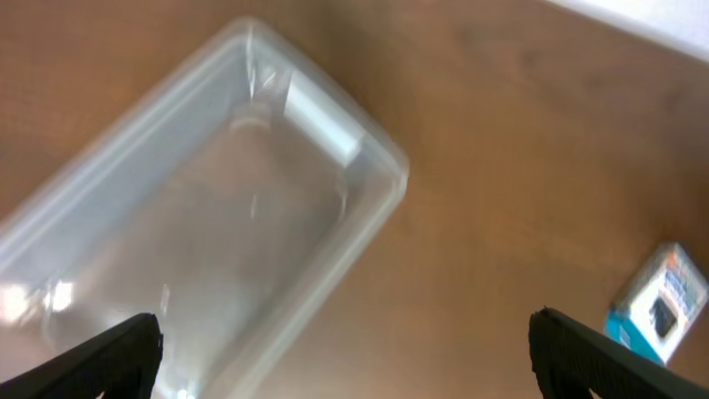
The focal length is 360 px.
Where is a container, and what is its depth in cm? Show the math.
Location: (205, 223)
Opposite edges: (86, 152), (286, 348)
Size in pixels = sqrt((286 - 86)**2 + (348 - 152)**2) = 280 px
True size ~ 26.0 cm
Depth = focal length * true size / size in pixels = 360 * 26.0 / 280 = 33.4 cm
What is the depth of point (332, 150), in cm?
38.2
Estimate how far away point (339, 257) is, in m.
0.37
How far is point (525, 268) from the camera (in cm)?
42.4
